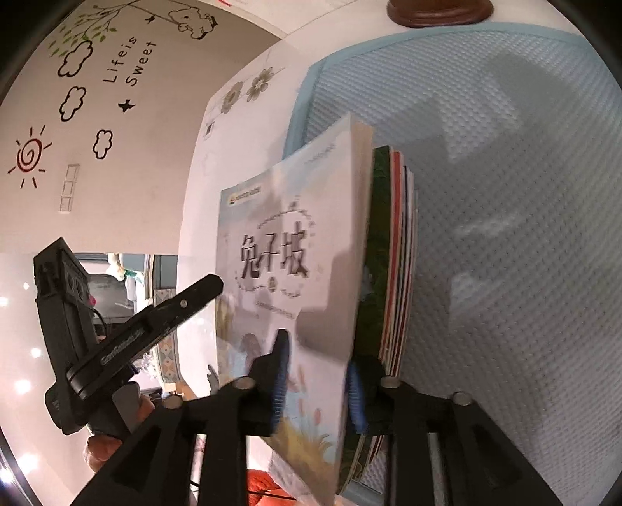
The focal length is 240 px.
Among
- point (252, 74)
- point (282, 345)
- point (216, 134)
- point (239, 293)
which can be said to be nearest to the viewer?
point (282, 345)

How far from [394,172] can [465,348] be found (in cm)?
11.4

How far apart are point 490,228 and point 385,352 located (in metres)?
0.099

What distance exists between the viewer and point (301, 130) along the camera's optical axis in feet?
0.742

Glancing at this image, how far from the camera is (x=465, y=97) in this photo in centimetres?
11.4

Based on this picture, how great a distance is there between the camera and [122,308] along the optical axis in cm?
320.1

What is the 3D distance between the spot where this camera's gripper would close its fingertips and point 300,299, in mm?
24

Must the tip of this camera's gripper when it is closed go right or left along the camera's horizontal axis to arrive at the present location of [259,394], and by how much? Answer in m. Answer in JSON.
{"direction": "left", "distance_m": 0.020}

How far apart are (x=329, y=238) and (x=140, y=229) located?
1.399m

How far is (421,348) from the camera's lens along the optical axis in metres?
0.145

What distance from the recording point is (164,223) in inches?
46.34

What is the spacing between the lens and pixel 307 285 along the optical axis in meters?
0.128

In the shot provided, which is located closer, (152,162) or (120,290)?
(152,162)

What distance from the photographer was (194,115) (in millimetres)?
1109

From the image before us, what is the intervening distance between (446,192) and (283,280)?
0.122 m

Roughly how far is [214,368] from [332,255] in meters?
0.378

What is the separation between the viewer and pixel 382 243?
10.6 cm

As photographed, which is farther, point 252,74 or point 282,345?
point 252,74

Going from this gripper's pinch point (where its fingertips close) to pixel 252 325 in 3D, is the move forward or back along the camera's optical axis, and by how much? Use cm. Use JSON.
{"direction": "forward", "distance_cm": 4.1}

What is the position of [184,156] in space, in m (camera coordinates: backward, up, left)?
(-1.149, 0.700, 0.766)

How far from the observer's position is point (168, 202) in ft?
3.807

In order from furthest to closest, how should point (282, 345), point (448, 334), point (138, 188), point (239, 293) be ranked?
point (138, 188)
point (239, 293)
point (448, 334)
point (282, 345)

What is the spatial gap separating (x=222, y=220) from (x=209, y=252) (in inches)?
7.87

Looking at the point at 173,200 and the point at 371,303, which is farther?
the point at 173,200

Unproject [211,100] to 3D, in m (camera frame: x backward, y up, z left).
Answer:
(-0.490, 0.484, 0.282)

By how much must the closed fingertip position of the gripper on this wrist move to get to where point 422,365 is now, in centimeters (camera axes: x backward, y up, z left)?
(-1.4, -2.6, -7.4)

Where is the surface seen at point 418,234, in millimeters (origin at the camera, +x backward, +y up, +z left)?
(-149, 27, -71)
